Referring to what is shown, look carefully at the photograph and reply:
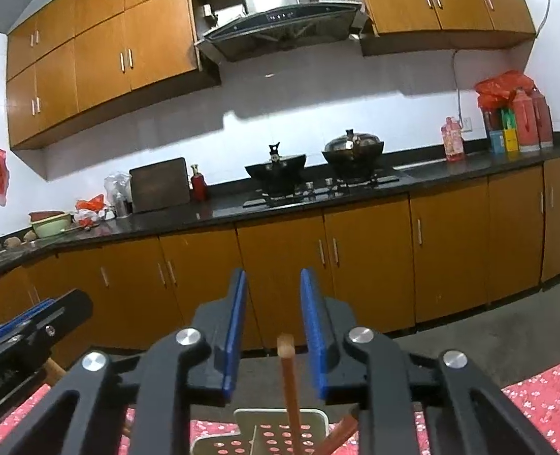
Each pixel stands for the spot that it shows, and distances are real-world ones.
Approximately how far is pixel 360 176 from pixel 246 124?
76.6 cm

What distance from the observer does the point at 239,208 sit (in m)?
1.44

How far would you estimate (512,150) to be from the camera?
143.7cm

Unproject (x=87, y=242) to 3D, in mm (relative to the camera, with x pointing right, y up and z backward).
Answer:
(-1036, -103, -1457)

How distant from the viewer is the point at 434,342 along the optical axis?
1320 mm

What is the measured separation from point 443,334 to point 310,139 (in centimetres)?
131.8

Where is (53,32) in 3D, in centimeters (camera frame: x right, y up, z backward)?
(-154.5, 127.8, -137.3)

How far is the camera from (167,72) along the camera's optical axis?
1.41m

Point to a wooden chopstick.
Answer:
[289, 383]

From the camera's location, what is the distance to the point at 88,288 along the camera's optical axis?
1526mm

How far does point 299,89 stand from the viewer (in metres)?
1.73

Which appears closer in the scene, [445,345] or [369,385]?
[369,385]

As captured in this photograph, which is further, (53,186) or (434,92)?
(53,186)

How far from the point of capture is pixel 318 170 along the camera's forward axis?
179.0cm

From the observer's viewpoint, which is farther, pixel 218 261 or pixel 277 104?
pixel 277 104

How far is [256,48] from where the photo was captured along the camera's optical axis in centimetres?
155.4

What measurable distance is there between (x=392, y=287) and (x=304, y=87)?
1223 mm

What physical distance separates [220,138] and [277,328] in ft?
3.80
